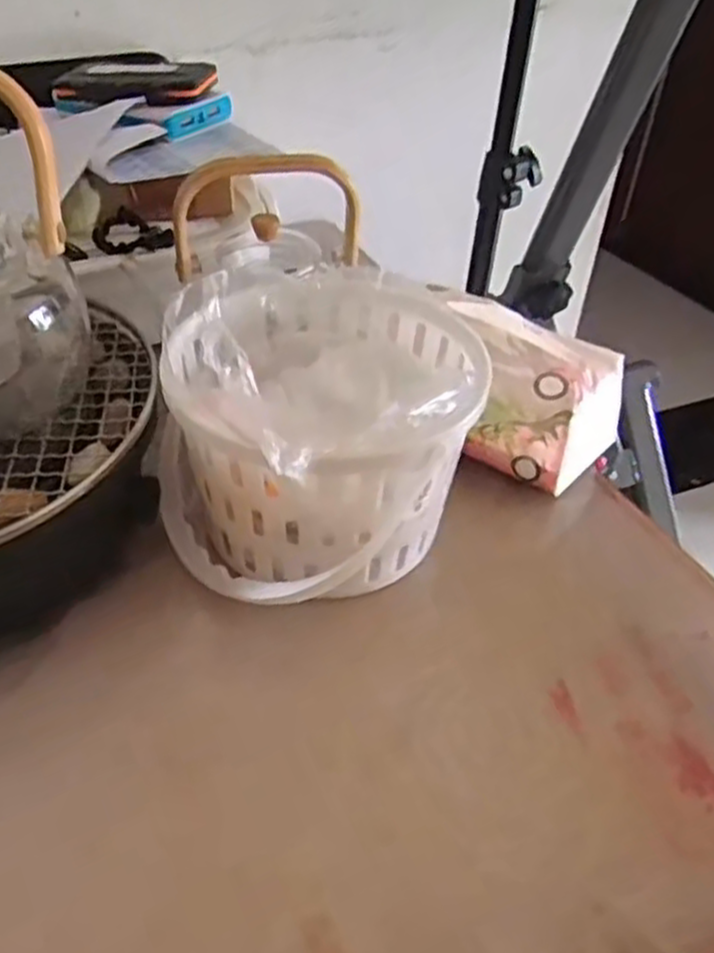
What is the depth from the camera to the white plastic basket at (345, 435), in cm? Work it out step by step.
Edge pixels: (324, 265), (324, 598)
Physical size parallel to the image plane ≈ 19.7 cm
Size in the image = 598 − 265 = 333 px
Focal length ≈ 770 px
Depth = focal length × physical size / size in the image = 770 × 19.7 / 333 = 45.6 cm
